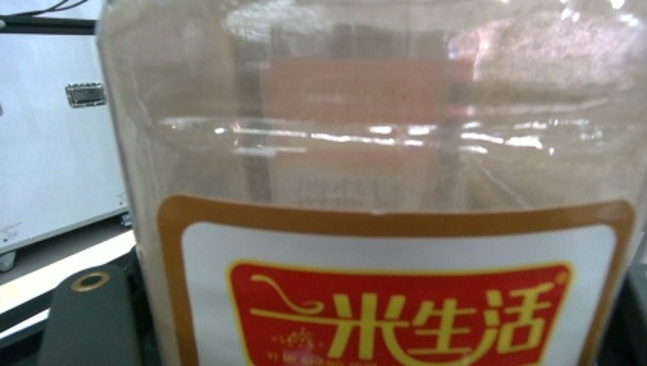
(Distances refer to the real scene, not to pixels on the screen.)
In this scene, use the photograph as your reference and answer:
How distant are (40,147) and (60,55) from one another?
41.4 cm

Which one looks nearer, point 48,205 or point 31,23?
point 31,23

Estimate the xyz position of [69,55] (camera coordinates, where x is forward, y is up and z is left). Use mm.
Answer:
(1459, 569, 1123)

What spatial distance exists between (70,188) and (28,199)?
6.35 inches

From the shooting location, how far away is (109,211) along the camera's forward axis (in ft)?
5.71

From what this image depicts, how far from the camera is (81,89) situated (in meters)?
1.52

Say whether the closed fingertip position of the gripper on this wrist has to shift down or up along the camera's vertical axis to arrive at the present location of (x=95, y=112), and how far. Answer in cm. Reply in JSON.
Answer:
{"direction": "up", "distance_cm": 35.3}

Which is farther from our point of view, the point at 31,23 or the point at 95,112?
the point at 95,112

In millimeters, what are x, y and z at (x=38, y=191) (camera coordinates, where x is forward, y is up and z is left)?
(1505, -36, 1299)

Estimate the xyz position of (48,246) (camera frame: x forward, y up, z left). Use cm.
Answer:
(159.0, -30.4, 132.7)

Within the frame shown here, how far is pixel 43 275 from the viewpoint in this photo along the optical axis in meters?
0.50

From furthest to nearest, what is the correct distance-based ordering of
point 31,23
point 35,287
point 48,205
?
point 48,205
point 31,23
point 35,287

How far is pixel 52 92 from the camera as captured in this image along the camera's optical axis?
1447 mm

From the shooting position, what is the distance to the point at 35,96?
141.2cm

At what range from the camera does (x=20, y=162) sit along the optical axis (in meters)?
1.43

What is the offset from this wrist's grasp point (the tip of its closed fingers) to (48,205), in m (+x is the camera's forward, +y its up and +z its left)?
(1.432, -0.093, 1.299)

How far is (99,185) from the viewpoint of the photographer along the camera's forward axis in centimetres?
167.9

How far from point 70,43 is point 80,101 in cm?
25.0

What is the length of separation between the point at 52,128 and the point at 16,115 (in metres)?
0.13

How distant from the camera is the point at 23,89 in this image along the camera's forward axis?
137.6cm

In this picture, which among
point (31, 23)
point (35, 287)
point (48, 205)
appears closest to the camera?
point (35, 287)

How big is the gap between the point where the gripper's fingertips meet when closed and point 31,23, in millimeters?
1090

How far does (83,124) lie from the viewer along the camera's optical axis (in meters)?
1.56

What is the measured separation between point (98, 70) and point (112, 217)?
0.76 metres

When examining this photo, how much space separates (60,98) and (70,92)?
0.05m
